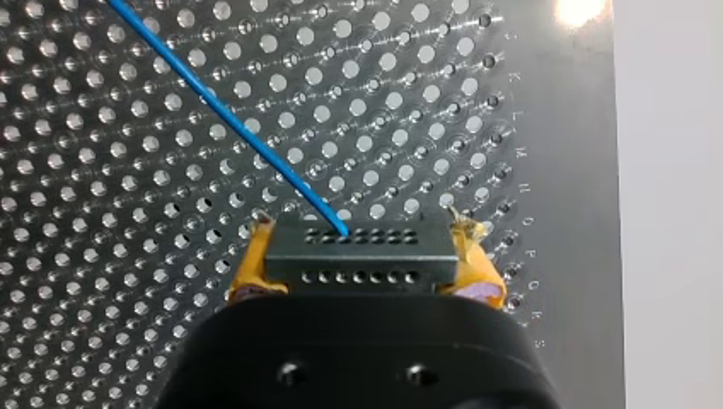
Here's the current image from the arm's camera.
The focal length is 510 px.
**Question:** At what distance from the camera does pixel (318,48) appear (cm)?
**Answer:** 27.5 centimeters

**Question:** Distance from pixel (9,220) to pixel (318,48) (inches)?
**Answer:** 8.6 inches

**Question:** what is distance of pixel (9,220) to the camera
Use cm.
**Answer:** 31.7 centimeters

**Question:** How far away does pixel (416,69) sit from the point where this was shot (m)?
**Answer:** 0.276 meters

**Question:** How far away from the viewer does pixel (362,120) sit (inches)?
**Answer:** 11.2 inches

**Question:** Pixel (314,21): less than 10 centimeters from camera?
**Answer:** nope

